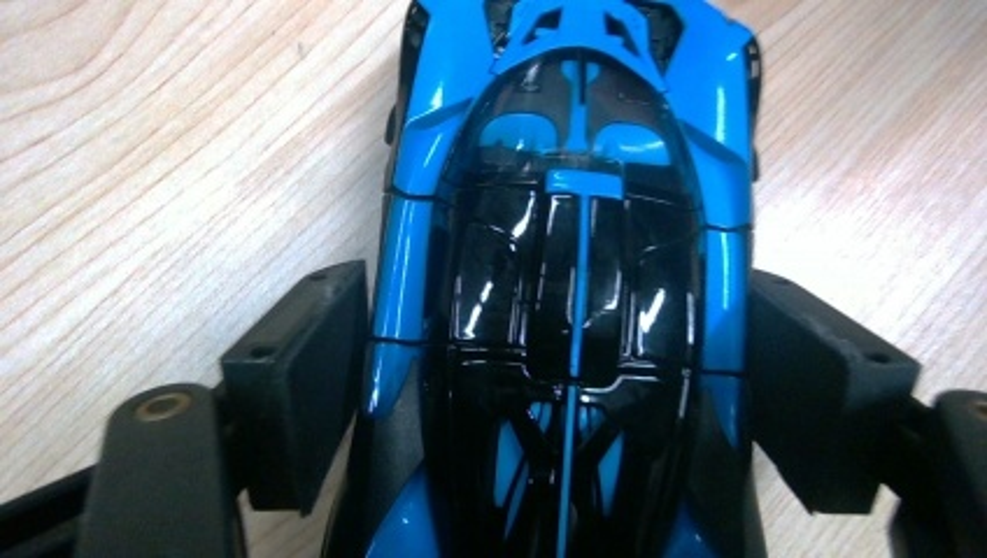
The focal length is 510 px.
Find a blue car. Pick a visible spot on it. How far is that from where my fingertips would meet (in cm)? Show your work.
Where the fingertips would meet: at (536, 312), depth ≈ 11.4 cm
Blue car: at (552, 403), depth ≈ 7.0 cm
Ahead = object depth − fingertip depth = 7.0 − 11.4 = -4.4 cm
Right of the fingertips ≈ -0.1 cm
Down from the fingertips ≈ 1.0 cm
Straight-line distance = √(ahead² + right² + down²) = √((-4.4)² + (-0.1)² + 1.0²) = 4.5 cm
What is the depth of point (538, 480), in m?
0.070
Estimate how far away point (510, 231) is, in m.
0.073
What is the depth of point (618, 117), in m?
0.077
